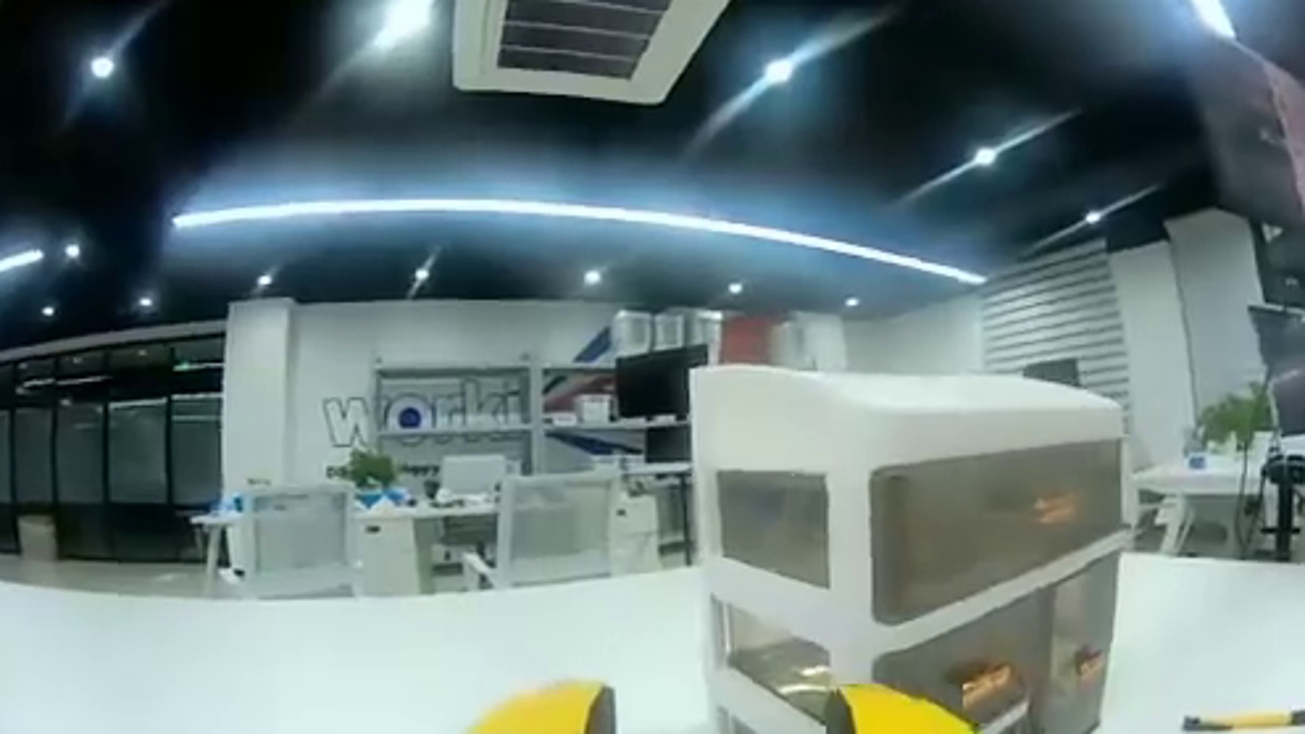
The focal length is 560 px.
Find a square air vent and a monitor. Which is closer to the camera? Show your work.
Square air vent: at (566, 9), depth ~ 146.0 cm
Monitor: at (648, 377), depth ~ 308.4 cm
Depths: 146.0 < 308.4
Answer: square air vent
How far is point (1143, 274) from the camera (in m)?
3.658
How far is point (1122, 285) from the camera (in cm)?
382.7
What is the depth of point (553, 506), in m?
1.788
